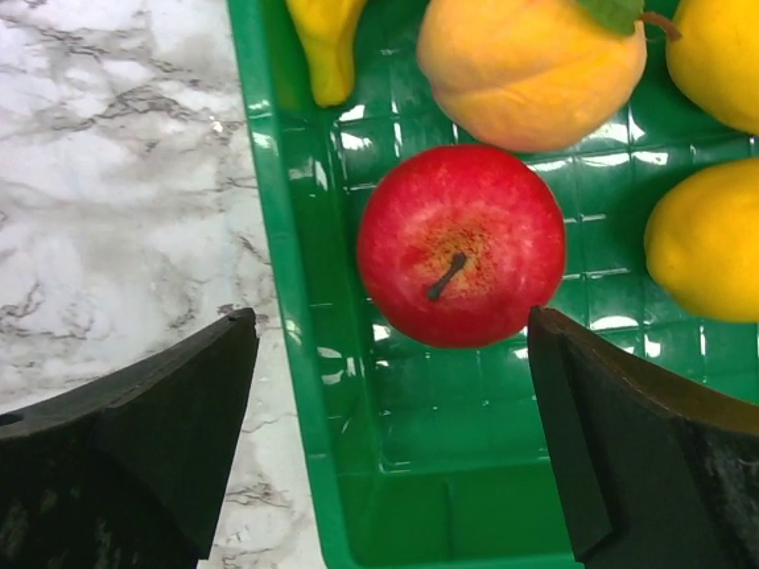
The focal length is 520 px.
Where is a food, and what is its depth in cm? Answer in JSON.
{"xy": [741, 235], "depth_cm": 17.1}
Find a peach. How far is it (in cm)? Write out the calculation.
Position in the image: (518, 61)
Endpoints: (417, 44), (644, 44)
Size in pixels = 644 - 417 = 227 px
Physical size ≈ 7.5 cm
Depth = focal length · physical size / size in pixels = 520 · 7.5 / 227 = 17.2 cm
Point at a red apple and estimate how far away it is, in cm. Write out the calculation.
Position in the image: (461, 235)
Endpoints: (356, 249), (563, 242)
Size in pixels = √((563 - 356)² + (249 - 242)²) = 207 px
Physical size ≈ 7.0 cm
Depth = focal length · physical size / size in pixels = 520 · 7.0 / 207 = 17.6 cm
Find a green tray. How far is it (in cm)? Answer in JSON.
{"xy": [429, 470], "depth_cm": 25.3}
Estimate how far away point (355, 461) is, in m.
0.220
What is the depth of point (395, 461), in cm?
25.5
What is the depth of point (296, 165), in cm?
18.8
